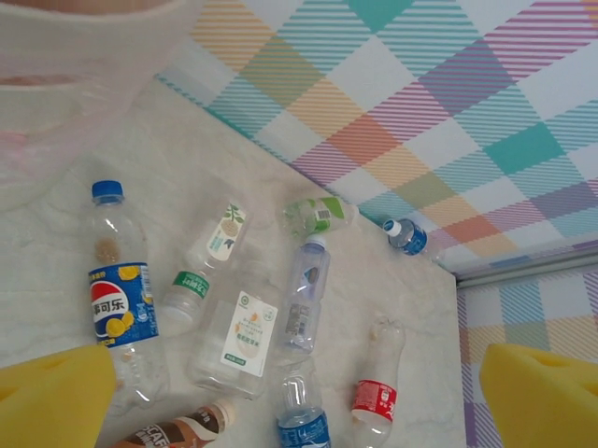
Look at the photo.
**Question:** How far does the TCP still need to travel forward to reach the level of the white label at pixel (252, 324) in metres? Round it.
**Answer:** ~0.28 metres

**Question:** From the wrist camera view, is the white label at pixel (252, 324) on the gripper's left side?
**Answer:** Yes

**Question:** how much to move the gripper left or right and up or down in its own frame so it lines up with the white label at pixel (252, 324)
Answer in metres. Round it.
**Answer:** Left 0.05 metres; down 0.23 metres

